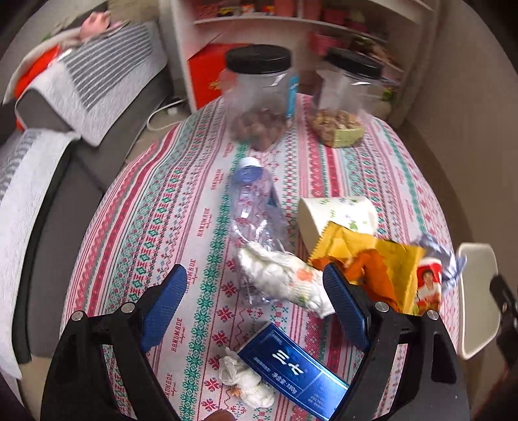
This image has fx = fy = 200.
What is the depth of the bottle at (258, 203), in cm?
26.1
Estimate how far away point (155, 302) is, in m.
0.073
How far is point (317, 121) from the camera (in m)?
0.318
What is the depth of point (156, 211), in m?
0.260
